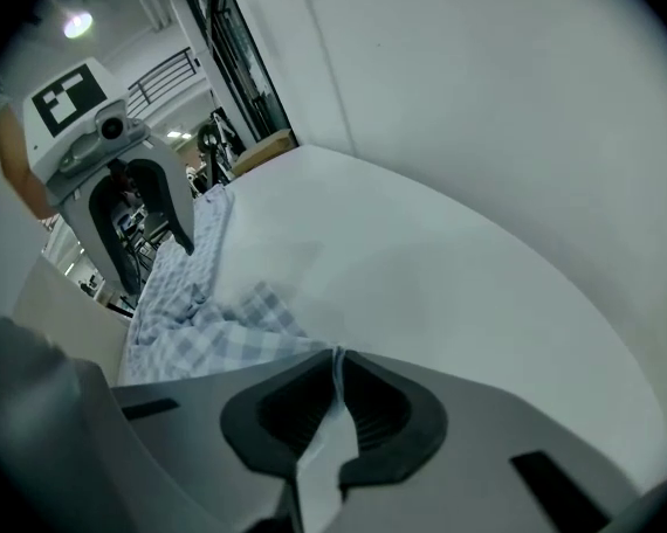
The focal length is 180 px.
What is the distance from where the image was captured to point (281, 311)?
0.486 ft

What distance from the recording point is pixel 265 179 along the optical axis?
0.444 metres

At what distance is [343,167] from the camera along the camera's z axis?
317 millimetres

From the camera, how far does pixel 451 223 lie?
15.2 cm

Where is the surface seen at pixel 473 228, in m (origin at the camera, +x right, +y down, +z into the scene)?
(0.134, -0.037, 0.140)

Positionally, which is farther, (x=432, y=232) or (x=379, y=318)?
(x=432, y=232)

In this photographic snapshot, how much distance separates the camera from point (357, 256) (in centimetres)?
16.3

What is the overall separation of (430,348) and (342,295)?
0.248 ft

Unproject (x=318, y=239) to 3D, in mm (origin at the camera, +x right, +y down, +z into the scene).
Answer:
(-17, -31, 197)

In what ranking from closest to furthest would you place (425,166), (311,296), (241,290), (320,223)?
1. (311,296)
2. (241,290)
3. (320,223)
4. (425,166)

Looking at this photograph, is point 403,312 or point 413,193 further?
point 413,193

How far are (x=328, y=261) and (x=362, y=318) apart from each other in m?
0.069

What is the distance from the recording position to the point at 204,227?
1.138ft

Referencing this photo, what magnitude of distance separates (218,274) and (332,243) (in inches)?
6.48

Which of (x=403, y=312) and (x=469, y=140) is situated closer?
(x=403, y=312)

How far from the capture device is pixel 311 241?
7.81 inches

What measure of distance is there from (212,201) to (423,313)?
0.598 meters

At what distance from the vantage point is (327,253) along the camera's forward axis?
17.8cm

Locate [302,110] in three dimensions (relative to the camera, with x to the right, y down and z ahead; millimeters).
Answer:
(-111, -532, 484)

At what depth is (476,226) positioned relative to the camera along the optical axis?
14.0 cm

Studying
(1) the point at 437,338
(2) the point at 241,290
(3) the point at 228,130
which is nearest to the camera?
(1) the point at 437,338

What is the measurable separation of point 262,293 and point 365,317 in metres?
0.104

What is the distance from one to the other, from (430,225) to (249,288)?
0.652ft
